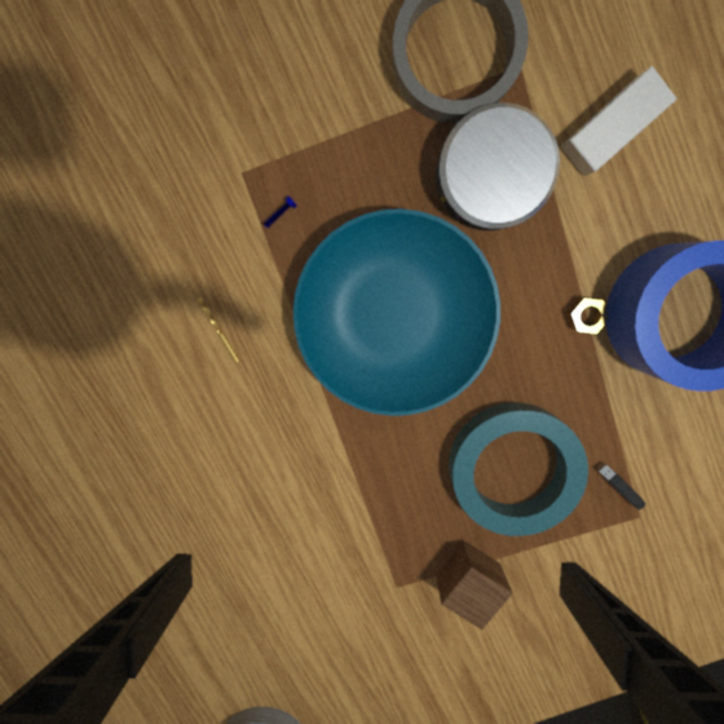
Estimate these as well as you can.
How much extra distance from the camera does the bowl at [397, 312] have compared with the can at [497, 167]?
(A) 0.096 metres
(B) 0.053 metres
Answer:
B
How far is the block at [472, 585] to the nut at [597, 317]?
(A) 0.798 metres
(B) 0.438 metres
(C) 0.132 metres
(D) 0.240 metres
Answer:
D
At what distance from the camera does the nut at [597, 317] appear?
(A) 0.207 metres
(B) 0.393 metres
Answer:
B
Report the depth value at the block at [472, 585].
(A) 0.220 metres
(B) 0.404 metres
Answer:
B
